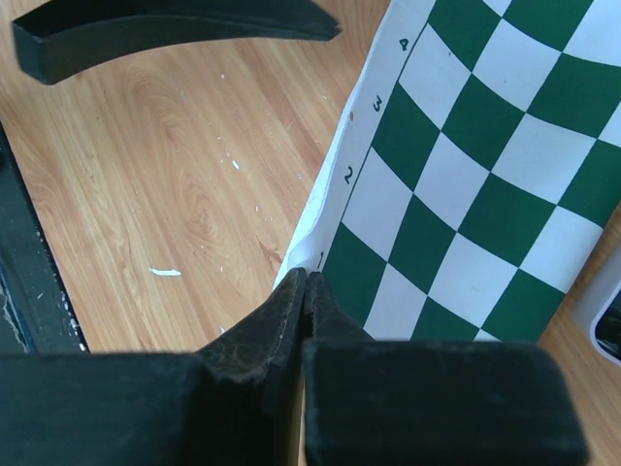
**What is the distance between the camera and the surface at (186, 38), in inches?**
6.4 in

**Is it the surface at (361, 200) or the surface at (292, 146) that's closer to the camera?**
the surface at (361, 200)

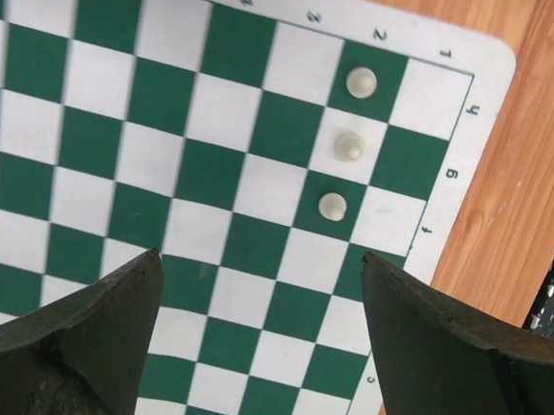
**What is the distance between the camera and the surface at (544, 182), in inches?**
9.8 in

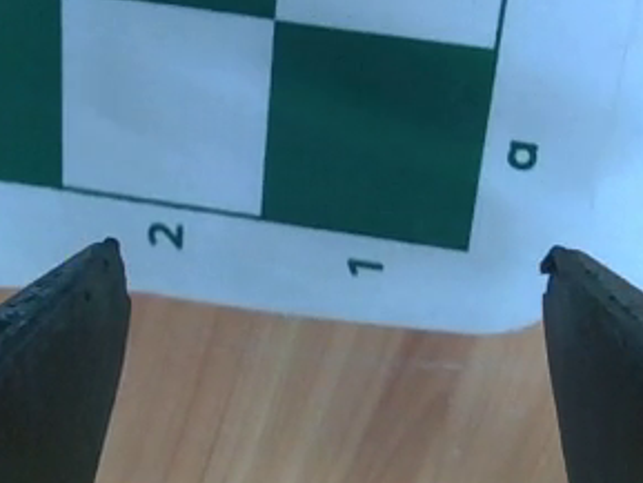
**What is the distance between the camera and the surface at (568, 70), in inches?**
6.2 in

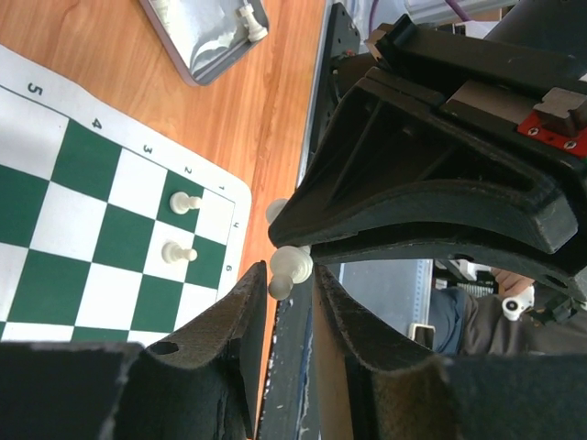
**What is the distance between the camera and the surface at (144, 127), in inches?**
10.3 in

